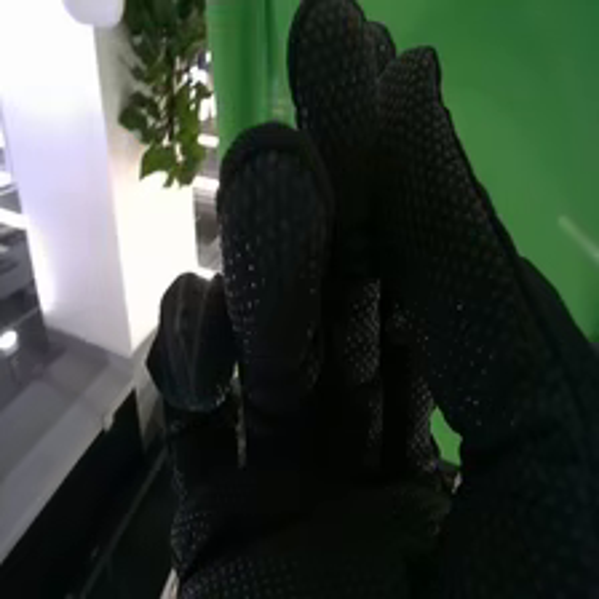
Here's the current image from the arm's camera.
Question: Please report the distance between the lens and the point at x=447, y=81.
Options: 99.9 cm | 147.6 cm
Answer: 99.9 cm

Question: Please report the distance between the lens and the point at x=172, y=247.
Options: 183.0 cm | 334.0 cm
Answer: 334.0 cm

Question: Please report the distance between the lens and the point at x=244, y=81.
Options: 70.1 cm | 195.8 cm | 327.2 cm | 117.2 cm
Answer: 117.2 cm

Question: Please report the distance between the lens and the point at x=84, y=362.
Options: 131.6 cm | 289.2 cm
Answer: 289.2 cm

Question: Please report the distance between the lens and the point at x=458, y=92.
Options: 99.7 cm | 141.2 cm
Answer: 99.7 cm

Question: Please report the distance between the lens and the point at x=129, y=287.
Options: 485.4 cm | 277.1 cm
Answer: 277.1 cm

